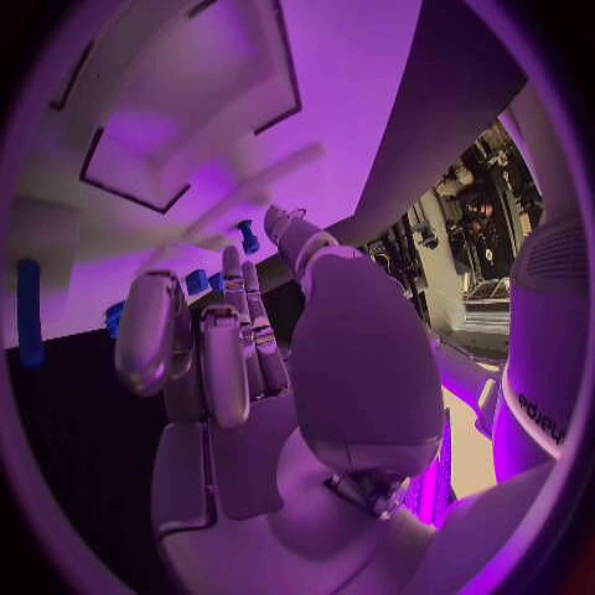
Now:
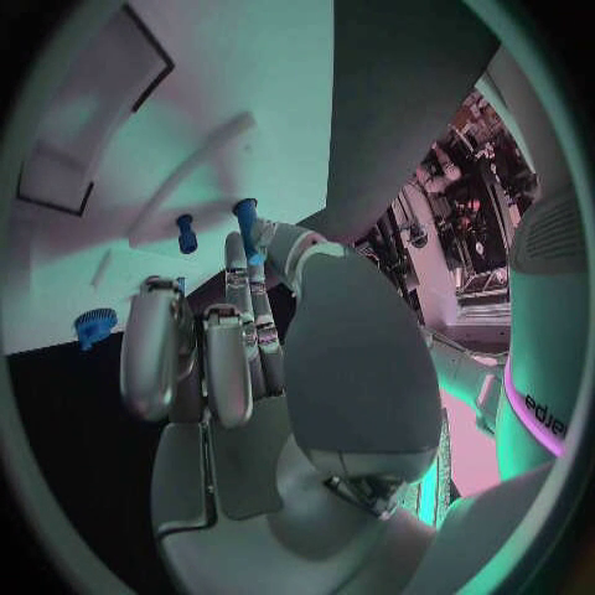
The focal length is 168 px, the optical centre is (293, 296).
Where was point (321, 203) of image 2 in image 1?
[350, 212]
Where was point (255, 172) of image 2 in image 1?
[310, 189]
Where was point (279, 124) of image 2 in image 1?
[339, 154]
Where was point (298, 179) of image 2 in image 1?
[339, 194]
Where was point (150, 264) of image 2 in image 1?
[198, 262]
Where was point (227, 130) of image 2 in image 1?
[301, 156]
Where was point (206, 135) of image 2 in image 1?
[285, 158]
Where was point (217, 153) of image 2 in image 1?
[288, 172]
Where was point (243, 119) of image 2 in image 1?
[315, 148]
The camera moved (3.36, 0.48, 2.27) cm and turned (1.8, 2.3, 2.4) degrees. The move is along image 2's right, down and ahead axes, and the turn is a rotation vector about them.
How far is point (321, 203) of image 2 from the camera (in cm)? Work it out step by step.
Same point in image 1: (350, 212)
Lens distortion: too large to triangulate
Estimated depth: about 20.9 cm
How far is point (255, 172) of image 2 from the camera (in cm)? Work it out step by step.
Same point in image 1: (310, 189)
Lens distortion: too large to triangulate
Estimated depth: about 10.8 cm
